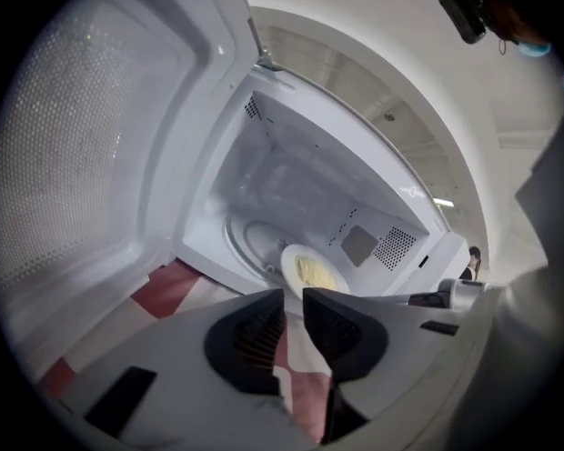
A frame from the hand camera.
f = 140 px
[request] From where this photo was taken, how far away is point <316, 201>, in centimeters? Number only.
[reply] 37.3
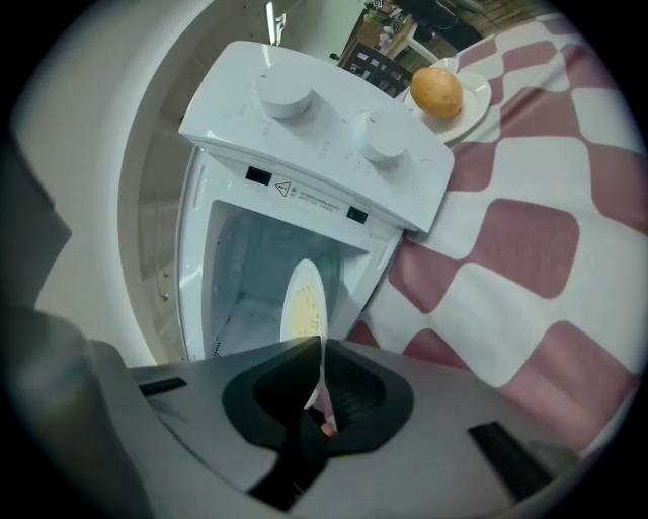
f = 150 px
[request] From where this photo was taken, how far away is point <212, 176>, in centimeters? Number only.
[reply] 11.2
